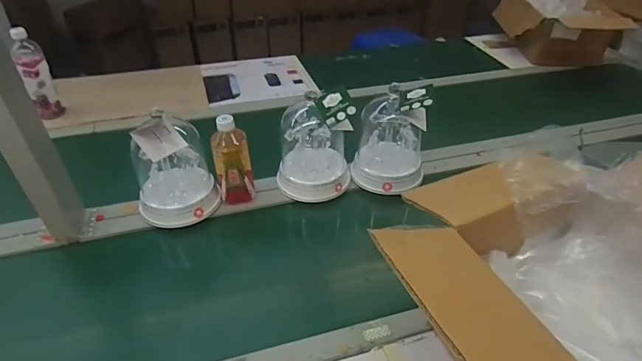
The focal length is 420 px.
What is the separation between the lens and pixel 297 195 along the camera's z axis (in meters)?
0.847

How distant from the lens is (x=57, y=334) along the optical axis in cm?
99.6

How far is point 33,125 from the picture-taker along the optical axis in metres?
0.660

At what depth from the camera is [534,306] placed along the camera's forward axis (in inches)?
21.99

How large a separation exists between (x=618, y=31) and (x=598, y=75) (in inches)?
7.98

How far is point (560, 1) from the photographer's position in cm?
141.7

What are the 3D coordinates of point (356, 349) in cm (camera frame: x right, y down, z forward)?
(5.2, 24.5, 60.1)

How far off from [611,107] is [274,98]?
45.34 inches

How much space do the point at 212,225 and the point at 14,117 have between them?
38.7cm

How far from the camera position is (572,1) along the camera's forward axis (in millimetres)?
1430

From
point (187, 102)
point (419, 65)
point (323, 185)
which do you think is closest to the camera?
point (323, 185)

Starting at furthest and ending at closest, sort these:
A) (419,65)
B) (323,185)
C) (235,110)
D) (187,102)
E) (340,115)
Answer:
(419,65)
(187,102)
(235,110)
(323,185)
(340,115)

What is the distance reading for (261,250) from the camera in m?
0.952

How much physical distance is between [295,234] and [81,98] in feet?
2.312

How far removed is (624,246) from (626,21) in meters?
1.140

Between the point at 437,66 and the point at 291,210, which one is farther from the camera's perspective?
the point at 437,66

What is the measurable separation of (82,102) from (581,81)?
1632 mm

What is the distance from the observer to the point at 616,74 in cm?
143.8

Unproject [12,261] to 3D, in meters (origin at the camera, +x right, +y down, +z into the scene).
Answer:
(-0.632, 0.165, 0.851)

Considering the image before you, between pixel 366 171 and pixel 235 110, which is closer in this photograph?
pixel 366 171

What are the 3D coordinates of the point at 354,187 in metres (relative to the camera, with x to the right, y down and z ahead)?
(0.071, 0.015, 0.883)

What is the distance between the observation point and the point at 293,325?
1.031 m

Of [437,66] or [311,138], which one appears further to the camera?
[437,66]
